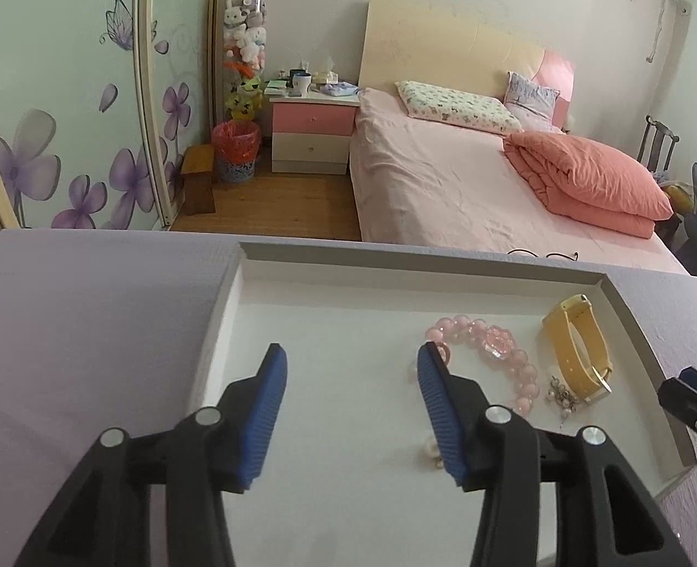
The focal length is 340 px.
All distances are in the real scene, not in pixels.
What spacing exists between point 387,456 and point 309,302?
115 mm

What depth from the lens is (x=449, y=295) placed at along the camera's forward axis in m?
0.25

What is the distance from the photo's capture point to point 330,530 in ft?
0.43

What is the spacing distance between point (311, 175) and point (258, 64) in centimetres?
72.1

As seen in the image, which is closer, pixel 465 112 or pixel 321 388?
pixel 321 388

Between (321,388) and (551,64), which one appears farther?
(551,64)

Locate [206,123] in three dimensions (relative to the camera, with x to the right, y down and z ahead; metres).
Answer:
(-0.859, -0.949, 1.737)

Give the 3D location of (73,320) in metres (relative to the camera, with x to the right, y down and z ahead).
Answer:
(-0.204, 0.030, 0.188)

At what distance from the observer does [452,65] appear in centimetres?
164.6

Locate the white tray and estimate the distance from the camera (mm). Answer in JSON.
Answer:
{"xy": [223, 318], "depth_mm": 188}

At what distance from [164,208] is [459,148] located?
4.339ft

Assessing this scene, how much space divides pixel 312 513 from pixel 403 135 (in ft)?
4.59

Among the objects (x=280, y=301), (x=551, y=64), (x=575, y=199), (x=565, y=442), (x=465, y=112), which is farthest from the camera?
(x=551, y=64)

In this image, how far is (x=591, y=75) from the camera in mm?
1650

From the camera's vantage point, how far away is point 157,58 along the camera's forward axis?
95.9 centimetres

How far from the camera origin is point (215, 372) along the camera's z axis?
0.565 ft

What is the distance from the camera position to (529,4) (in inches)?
53.15

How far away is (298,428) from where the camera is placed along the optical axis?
0.555 ft
